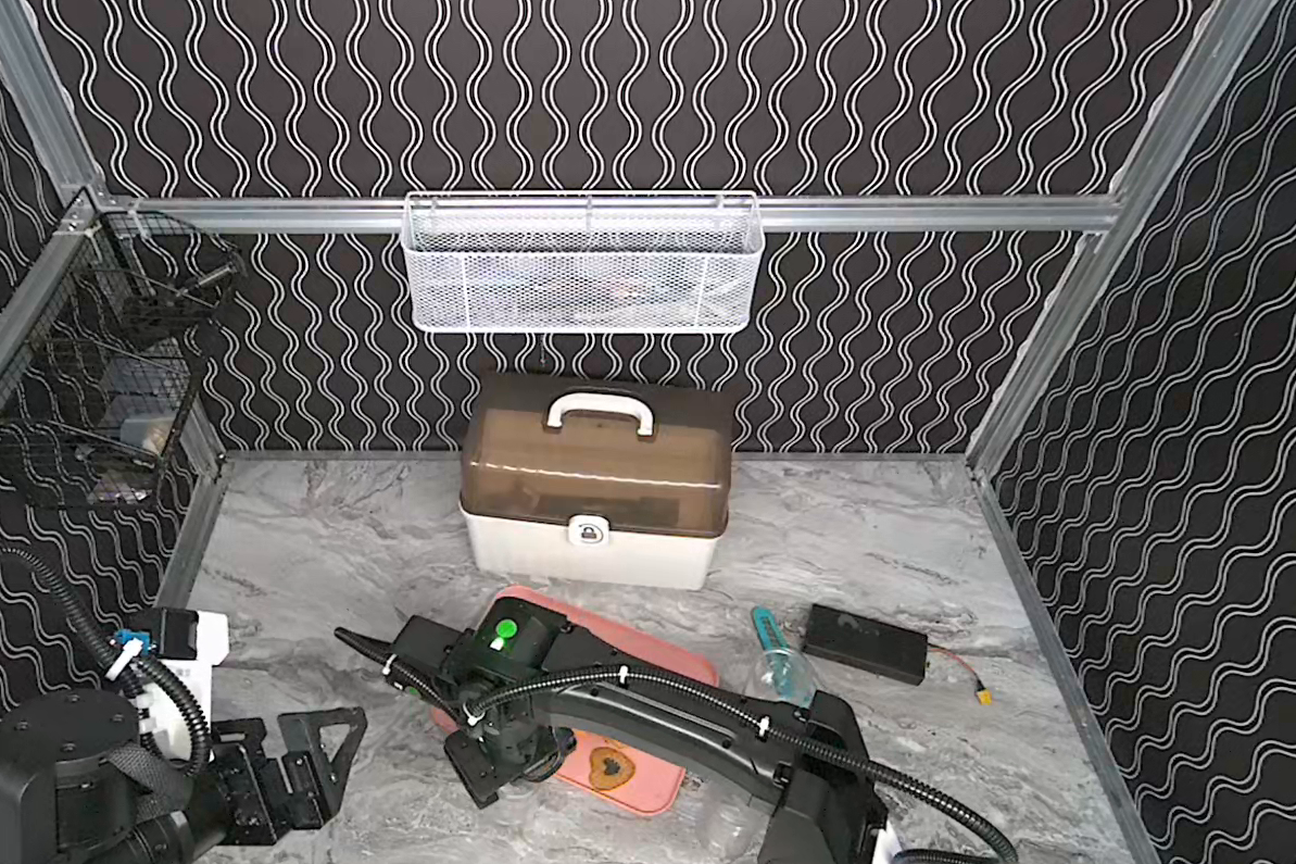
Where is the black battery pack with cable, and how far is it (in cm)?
(886, 649), 100.2 cm
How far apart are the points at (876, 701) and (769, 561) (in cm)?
23.2
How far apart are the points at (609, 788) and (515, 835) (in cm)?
11.5
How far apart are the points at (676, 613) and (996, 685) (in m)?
0.395
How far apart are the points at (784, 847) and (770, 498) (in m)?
0.740
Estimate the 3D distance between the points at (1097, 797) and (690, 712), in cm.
66.0
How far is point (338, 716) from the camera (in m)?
0.514
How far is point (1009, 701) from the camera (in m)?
0.974
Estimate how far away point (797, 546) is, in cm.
113.2
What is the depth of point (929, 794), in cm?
44.5
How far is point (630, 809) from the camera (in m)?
0.881
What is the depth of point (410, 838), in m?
0.871
